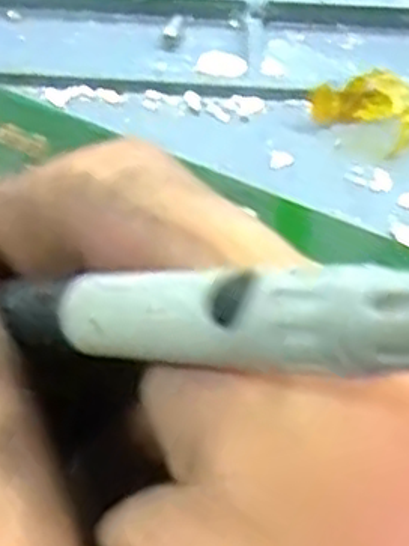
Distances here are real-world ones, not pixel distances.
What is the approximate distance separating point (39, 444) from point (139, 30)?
0.239 meters

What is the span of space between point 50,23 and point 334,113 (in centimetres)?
10.5

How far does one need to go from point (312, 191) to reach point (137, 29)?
0.089m

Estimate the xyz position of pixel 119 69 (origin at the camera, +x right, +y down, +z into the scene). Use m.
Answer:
(-0.029, -0.069, 0.303)

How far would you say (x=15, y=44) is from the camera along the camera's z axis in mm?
309

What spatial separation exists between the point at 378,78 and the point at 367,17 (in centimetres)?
5.0

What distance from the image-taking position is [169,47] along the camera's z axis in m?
0.312

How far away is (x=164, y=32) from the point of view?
31.2 cm

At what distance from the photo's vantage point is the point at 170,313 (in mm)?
97

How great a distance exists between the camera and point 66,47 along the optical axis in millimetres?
308

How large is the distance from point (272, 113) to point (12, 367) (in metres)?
0.215

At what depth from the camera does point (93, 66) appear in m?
0.302

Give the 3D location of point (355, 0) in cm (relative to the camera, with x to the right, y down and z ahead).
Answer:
(5.2, -9.5, 32.6)

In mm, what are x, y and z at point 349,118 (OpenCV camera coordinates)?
(47, -50, 301)

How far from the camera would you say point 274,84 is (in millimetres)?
308

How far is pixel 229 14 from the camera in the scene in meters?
0.319

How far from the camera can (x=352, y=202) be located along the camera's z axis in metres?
0.283
